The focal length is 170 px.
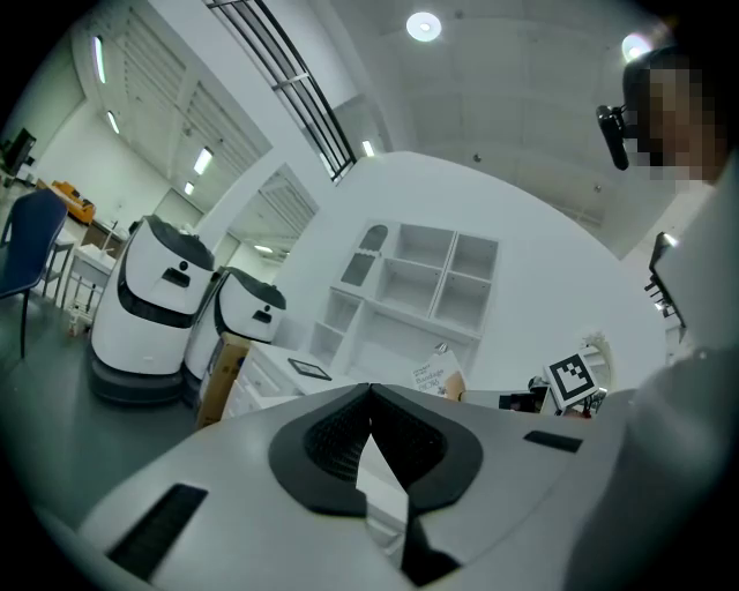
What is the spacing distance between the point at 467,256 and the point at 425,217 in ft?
1.850

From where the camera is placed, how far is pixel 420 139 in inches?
129.54

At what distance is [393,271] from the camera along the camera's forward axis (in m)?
1.243

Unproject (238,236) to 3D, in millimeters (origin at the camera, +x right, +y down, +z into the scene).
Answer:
(-4359, -2069, 4876)

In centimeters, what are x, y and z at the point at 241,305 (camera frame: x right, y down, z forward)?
(-86.2, 5.2, 103.6)

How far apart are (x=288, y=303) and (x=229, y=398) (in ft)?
3.491

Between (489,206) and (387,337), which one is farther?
(489,206)

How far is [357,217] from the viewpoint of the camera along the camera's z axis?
1.771 metres

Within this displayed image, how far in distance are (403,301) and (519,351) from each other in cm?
80.9

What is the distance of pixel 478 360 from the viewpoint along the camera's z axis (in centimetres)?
90.3

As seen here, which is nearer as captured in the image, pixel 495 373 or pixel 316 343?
pixel 495 373

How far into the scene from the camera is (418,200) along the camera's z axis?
155.6 centimetres

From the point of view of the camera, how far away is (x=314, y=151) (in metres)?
1.750

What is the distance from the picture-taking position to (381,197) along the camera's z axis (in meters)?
1.767

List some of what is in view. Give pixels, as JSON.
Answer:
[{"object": "box", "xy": [433, 376]}]

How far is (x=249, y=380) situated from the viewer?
2.283 feet

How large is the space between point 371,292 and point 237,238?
622.2 centimetres
